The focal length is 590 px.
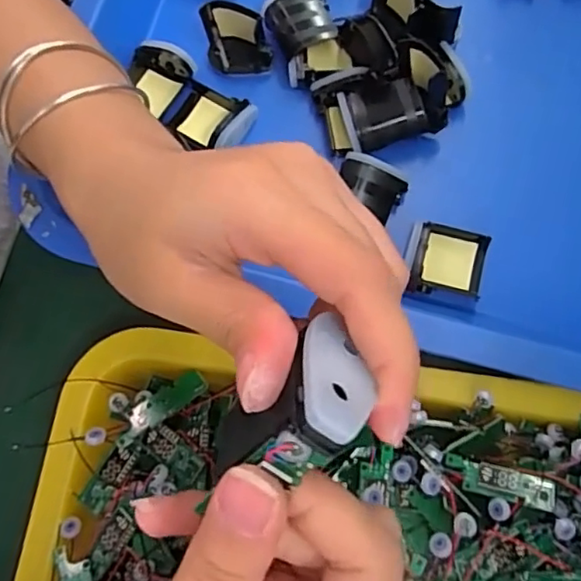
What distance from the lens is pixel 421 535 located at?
0.803 feet

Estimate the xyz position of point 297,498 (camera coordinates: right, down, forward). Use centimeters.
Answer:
(0.3, 4.7, 14.8)

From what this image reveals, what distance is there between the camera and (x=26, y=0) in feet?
0.858

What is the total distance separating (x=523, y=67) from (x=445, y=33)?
66mm

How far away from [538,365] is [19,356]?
0.251 m

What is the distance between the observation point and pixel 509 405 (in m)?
0.270

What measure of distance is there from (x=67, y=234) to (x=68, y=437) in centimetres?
9.0

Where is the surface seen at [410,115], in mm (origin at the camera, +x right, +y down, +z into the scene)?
(62, -91, 287)

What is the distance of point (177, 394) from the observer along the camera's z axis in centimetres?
27.8

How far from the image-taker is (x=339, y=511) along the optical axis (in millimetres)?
149

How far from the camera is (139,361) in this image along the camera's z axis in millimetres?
285

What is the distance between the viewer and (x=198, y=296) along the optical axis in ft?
0.513

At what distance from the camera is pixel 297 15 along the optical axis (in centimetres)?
30.1

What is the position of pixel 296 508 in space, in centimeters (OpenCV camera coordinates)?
(0.3, 5.0, 14.9)

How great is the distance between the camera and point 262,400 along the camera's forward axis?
13.7 centimetres

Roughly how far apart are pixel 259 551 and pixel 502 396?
166 millimetres
